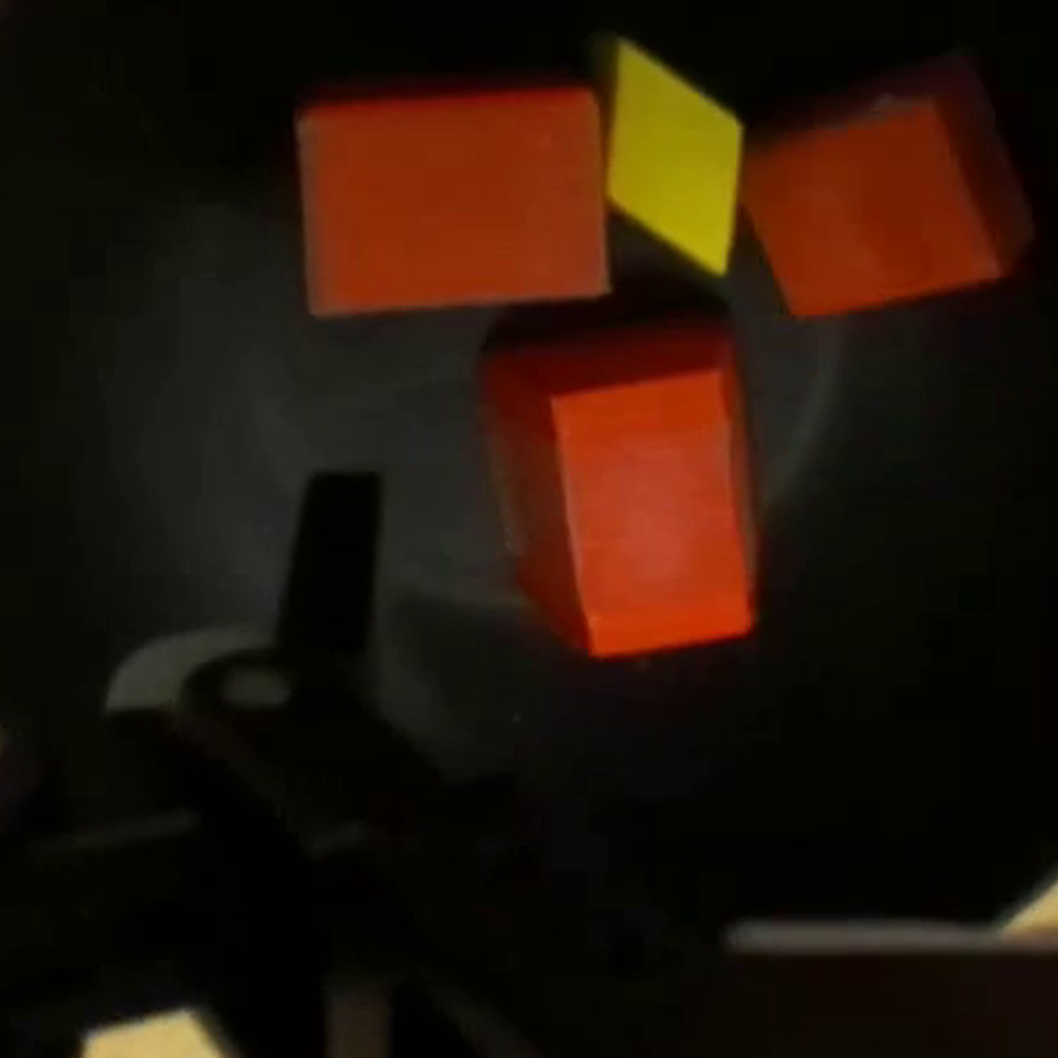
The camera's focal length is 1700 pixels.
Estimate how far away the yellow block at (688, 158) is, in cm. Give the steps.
Real span ~ 1.7 cm
Edge pixels: (610, 158), (739, 158)
Apparent span = 739 - 610 = 129 px
Depth = focal length * real span / apparent span = 1700 * 1.7 / 129 = 22.4 cm
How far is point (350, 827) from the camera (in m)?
0.10
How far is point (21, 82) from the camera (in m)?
0.19
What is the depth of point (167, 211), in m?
0.24
